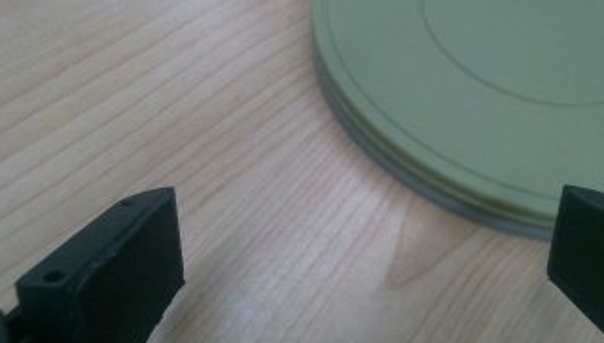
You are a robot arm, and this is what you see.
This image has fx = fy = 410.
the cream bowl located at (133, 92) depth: No cream bowl visible
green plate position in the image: (525, 86)
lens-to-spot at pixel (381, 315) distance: 107 millimeters
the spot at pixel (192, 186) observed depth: 126 millimeters
